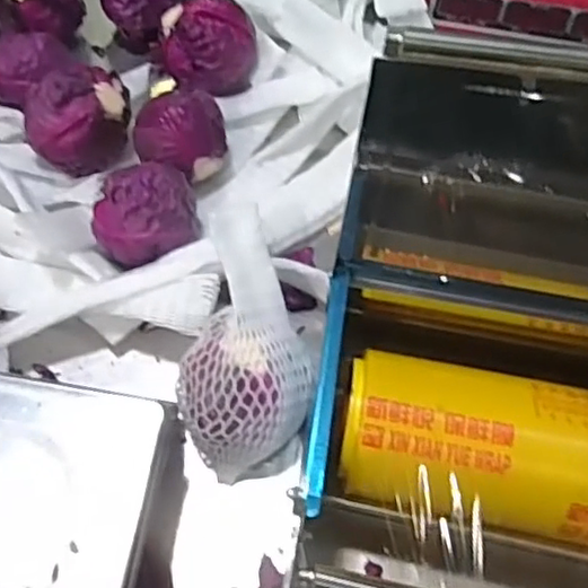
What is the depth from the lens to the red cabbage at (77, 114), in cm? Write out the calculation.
Edges: (77, 66), (77, 177)
Real size parallel to the image plane ≈ 11.8 cm
Size in pixels = 177 − 66 = 111 px
Focal length ≈ 690 px
Distance = focal length × real size ÷ size in pixels = 690 × 11.8 ÷ 111 = 73.4 cm
